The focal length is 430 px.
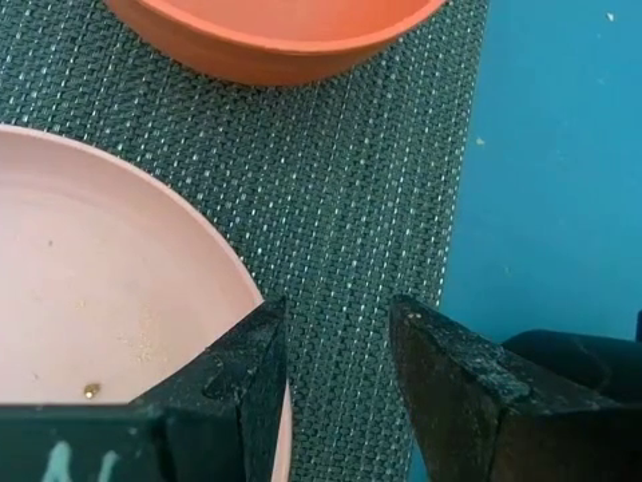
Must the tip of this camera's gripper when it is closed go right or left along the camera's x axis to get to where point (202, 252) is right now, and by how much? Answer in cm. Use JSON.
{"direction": "left", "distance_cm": 4.8}

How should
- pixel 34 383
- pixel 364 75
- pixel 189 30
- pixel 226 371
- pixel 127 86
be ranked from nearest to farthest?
pixel 226 371
pixel 189 30
pixel 34 383
pixel 127 86
pixel 364 75

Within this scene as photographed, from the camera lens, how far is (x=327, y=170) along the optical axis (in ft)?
0.642

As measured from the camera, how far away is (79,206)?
0.495 feet

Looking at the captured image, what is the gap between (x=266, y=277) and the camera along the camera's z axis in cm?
18.0

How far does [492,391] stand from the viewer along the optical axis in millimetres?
64

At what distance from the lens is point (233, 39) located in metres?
0.115

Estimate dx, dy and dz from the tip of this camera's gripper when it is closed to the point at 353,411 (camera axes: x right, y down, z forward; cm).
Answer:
(0.8, 5.2, 7.3)

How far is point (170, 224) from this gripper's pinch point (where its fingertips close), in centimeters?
7.6

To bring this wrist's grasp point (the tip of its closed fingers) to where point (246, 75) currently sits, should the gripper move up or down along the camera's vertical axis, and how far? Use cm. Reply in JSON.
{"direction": "up", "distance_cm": 7.5}

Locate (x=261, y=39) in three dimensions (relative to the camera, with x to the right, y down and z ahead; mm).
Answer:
(-16, -55, 117)

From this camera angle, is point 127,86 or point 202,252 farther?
point 127,86

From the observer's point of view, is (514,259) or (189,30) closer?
(189,30)

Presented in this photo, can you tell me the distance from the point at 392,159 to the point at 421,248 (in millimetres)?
44

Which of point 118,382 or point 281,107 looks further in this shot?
point 281,107

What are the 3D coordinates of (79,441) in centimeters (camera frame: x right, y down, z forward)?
(-2.0, 1.6, 3.4)

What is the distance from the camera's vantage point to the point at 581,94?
24.9cm

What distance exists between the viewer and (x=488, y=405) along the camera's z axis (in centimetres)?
6.4

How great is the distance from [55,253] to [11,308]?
0.022 meters

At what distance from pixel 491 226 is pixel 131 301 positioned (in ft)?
0.551

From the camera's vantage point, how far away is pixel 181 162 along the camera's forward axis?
0.177m

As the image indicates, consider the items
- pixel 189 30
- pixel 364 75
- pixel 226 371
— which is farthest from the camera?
pixel 364 75

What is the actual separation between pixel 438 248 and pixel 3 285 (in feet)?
0.571

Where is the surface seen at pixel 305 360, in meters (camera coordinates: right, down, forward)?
(-0.007, 0.050, 0.180)

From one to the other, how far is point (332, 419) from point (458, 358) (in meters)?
0.119

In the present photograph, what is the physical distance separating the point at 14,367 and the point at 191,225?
0.245ft

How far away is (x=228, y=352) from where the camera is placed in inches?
2.92
